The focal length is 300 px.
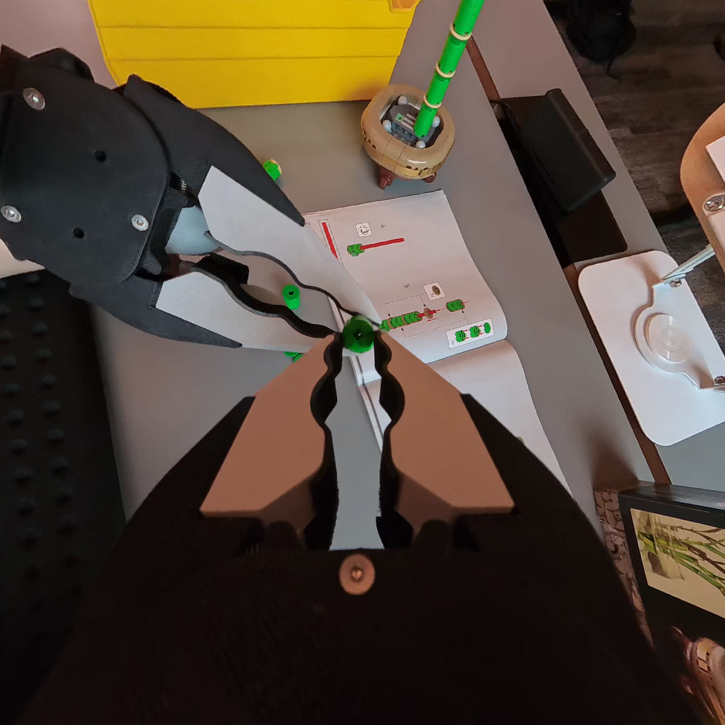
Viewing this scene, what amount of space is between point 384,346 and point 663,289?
0.470m

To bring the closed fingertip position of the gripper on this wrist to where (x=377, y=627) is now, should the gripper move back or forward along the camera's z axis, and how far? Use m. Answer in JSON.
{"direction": "back", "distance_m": 0.109}

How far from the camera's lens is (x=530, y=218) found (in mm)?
384

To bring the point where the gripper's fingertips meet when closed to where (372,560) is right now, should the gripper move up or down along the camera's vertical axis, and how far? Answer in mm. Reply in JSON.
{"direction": "down", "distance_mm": 47}

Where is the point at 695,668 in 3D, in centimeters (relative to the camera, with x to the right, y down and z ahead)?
(26.4, 24.2, 24.1)

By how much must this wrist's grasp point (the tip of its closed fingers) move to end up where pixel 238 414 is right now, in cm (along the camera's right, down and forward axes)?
(-3.5, 2.8, -6.4)

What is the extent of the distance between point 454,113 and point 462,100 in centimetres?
2.8

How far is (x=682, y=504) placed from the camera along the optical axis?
0.811 feet

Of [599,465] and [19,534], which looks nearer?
[19,534]

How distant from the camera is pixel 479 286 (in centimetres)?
34.1

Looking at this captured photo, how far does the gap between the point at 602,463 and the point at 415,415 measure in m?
0.355

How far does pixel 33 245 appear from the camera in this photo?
0.118 m

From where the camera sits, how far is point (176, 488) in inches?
2.69

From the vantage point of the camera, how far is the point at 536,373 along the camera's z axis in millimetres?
338

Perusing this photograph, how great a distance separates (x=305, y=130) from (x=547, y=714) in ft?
1.487

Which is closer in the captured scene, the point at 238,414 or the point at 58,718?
the point at 58,718

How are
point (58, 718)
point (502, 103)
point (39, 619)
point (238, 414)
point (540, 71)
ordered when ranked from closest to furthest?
point (58, 718) → point (238, 414) → point (39, 619) → point (502, 103) → point (540, 71)

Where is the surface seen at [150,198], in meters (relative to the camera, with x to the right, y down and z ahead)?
(-0.082, -0.064, 0.117)

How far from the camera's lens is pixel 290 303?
0.290m

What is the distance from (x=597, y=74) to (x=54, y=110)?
2.482 m

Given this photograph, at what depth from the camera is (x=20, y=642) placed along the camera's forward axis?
0.656 ft

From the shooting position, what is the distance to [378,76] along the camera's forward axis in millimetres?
350

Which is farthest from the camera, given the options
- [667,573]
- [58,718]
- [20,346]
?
[667,573]

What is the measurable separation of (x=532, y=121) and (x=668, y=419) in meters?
0.396

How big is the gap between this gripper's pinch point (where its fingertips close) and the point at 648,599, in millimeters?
360

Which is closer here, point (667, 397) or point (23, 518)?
point (23, 518)

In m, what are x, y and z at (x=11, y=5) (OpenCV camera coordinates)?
(-0.369, -0.376, 0.320)
